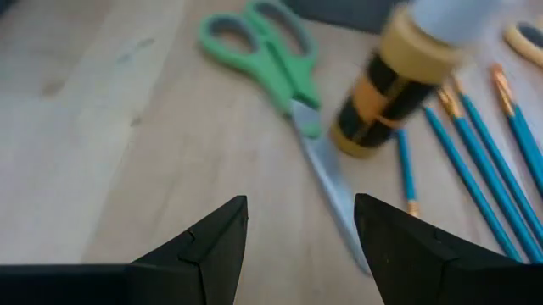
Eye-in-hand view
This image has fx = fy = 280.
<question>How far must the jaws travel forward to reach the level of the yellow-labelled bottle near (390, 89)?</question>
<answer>Estimated 2.4 centimetres.</answer>
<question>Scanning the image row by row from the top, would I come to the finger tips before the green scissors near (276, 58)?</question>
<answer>No.</answer>
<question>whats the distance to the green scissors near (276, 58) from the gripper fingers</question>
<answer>11.2 centimetres in a straight line.</answer>
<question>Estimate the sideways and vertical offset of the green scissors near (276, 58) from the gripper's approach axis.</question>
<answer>The alignment correction needed for the green scissors near (276, 58) in the gripper's frame is 0.9 centimetres left and 5.3 centimetres up.</answer>
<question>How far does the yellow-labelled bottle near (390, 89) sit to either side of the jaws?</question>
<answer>4.0 centimetres right.</answer>
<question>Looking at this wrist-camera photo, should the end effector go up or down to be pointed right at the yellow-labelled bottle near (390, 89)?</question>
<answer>Go up to aim at the yellow-labelled bottle near (390, 89).</answer>
